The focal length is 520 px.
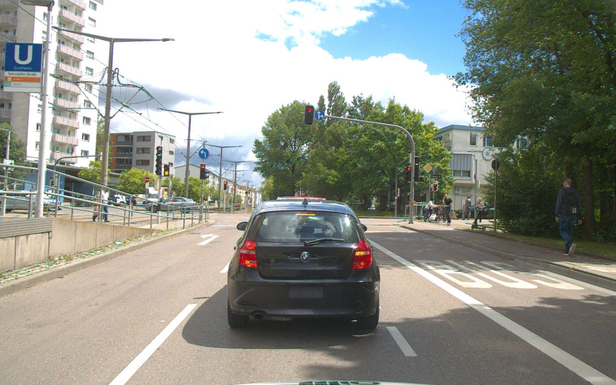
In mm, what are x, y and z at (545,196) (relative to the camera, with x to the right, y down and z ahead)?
(9098, 259, 20287)

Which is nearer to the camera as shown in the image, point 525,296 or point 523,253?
point 525,296

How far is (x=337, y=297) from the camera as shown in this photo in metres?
5.22

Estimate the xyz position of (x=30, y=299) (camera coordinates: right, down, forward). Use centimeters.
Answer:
(-404, 150, 741)

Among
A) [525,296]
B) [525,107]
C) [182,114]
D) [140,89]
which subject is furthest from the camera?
[182,114]

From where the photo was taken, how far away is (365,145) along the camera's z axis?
6036cm

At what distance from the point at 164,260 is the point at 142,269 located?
129cm

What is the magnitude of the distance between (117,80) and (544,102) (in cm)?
2274

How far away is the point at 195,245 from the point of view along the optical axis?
15.4 metres

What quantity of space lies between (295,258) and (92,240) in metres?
8.41

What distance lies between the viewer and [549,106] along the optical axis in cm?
1407

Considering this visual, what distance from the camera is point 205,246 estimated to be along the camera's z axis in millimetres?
15115

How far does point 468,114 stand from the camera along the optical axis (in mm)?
23460

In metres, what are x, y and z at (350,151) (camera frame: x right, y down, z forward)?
(4.74, -4.64, 66.12)

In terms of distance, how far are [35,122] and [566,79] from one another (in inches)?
3222

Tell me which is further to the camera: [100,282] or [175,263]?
[175,263]

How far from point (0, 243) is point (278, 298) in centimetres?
559

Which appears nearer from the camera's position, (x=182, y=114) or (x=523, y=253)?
(x=523, y=253)

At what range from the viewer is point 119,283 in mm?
8555

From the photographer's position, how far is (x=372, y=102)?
69.4m

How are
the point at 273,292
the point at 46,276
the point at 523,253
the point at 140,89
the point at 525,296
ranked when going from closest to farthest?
the point at 273,292 < the point at 525,296 < the point at 46,276 < the point at 523,253 < the point at 140,89

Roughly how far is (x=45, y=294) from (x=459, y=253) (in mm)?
10307

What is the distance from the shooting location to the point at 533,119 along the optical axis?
52.1 ft
